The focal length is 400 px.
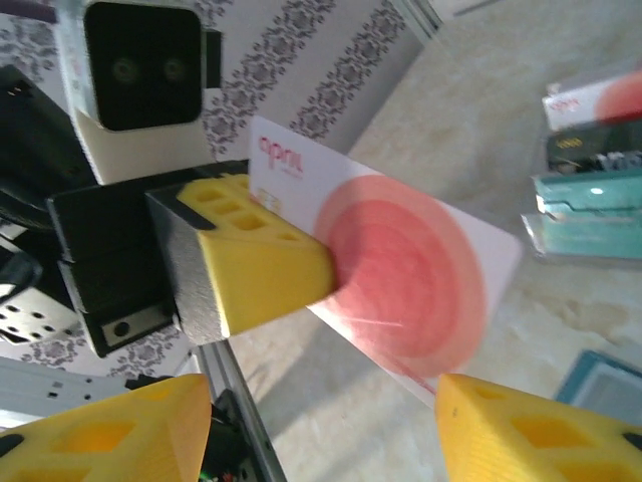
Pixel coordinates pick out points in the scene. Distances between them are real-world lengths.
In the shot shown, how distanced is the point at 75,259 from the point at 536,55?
21.29 inches

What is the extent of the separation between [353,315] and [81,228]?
98mm

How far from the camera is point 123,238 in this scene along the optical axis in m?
0.14

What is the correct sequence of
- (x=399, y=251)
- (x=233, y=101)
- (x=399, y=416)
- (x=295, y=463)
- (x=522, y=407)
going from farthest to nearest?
(x=233, y=101), (x=295, y=463), (x=399, y=416), (x=399, y=251), (x=522, y=407)

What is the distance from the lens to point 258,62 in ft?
2.27

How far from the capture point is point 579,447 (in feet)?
0.20

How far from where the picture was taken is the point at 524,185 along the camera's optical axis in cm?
37.9

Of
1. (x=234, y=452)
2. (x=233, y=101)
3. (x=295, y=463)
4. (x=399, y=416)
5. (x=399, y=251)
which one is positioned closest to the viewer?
(x=399, y=251)

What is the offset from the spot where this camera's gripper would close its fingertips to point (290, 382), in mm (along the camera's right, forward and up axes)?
(-38, 384, -130)

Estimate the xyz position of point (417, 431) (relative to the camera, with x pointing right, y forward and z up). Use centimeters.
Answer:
(7.9, 31.9, -15.1)

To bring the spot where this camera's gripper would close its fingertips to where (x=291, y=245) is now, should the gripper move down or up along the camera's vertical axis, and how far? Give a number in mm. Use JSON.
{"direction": "up", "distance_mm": 35}

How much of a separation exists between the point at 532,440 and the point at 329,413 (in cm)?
35.8

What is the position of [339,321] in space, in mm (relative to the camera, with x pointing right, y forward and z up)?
(6, 119, -23)

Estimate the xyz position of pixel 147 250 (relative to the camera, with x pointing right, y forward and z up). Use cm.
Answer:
(-6.7, 15.3, -0.2)

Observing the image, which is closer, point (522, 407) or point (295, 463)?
point (522, 407)

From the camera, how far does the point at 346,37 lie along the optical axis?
744 millimetres

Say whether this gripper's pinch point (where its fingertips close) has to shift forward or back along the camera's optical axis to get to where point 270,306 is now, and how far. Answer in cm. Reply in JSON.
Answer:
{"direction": "forward", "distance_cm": 2.2}

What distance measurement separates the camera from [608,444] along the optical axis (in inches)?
2.40

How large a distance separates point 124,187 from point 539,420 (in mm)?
142

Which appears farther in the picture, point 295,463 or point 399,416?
point 295,463

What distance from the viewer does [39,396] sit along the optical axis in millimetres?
360

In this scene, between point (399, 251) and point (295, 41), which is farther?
point (295, 41)

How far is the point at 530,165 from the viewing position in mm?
387

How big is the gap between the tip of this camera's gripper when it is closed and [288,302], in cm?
3.1

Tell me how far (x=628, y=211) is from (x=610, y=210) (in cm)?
1.0

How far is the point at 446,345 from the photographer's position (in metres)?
0.09

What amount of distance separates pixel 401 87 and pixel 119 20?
0.67 metres
